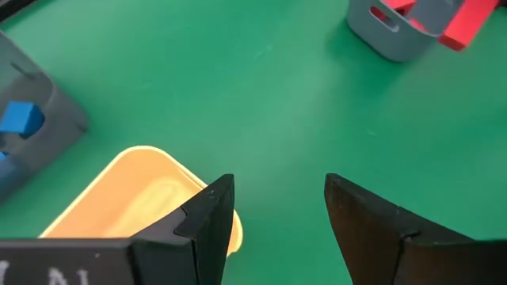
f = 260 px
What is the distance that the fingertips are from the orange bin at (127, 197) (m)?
0.252 m
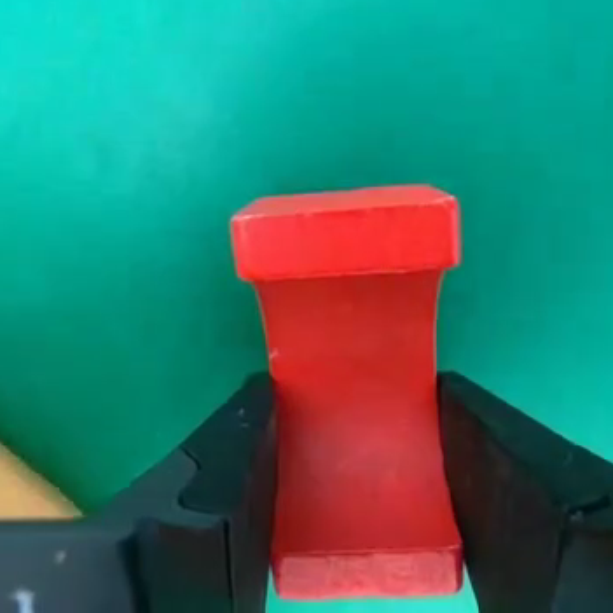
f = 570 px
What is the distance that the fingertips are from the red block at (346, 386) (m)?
0.014 m
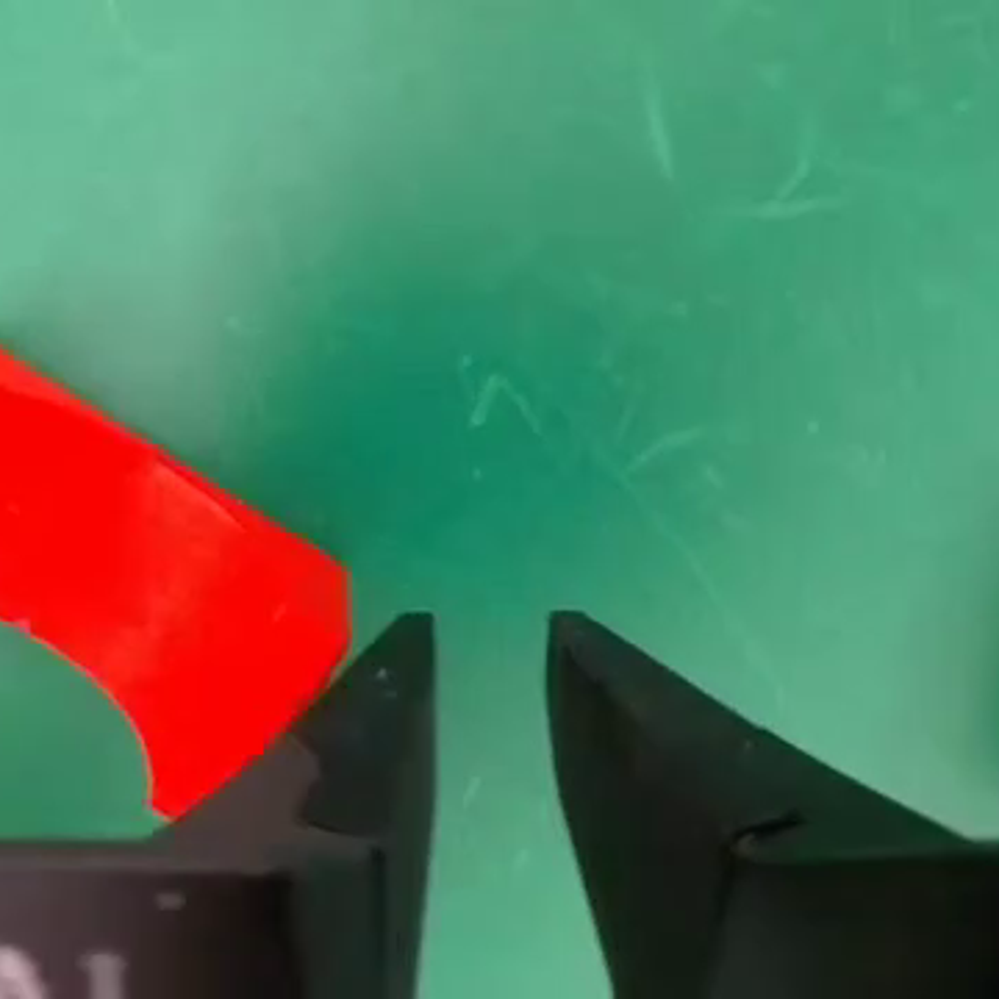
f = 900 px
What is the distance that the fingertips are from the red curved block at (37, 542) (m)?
0.055 m
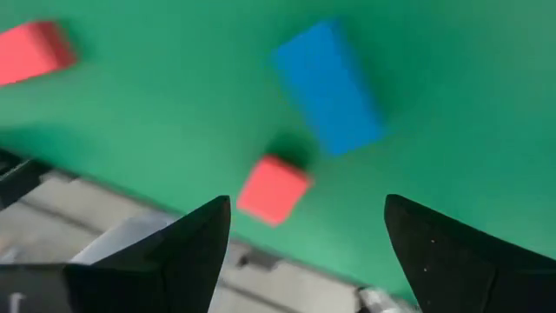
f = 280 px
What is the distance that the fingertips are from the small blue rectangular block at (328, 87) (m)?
0.060 m
